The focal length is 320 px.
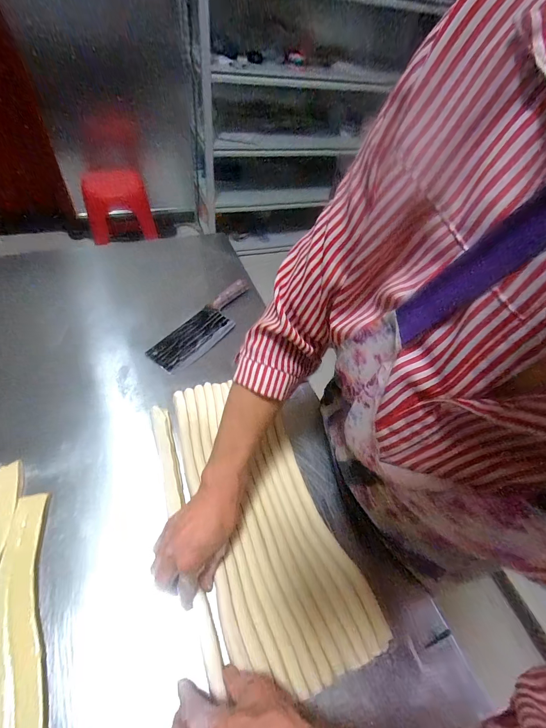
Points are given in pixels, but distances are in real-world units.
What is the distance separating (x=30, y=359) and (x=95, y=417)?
0.655 feet

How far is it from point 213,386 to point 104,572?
297mm

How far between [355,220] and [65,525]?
509mm

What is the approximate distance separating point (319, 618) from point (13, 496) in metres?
0.43

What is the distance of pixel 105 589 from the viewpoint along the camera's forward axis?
396mm

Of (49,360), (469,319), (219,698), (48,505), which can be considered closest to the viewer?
(469,319)

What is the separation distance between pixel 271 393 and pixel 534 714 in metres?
0.31

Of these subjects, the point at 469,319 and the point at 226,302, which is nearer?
the point at 469,319

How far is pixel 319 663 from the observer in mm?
349

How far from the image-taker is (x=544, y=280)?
0.532 ft

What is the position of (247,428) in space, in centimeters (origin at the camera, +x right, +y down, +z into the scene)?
(-2.9, 7.4, 36.6)

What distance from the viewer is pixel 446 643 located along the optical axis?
383 mm

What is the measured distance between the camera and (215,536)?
0.36 m

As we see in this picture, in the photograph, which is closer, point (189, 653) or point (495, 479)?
point (495, 479)

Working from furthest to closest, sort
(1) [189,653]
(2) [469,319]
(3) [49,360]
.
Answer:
(3) [49,360] > (1) [189,653] > (2) [469,319]

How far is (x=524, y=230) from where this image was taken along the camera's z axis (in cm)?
16.3

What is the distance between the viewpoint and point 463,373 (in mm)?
200

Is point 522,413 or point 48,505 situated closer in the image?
point 522,413

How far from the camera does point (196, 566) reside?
344 millimetres

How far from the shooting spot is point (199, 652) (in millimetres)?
362

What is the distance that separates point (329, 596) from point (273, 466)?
6.81 inches

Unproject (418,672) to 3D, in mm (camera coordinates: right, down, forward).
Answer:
(170, 360, 372)

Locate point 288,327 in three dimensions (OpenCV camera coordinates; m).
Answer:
(0.016, -0.037, 0.326)
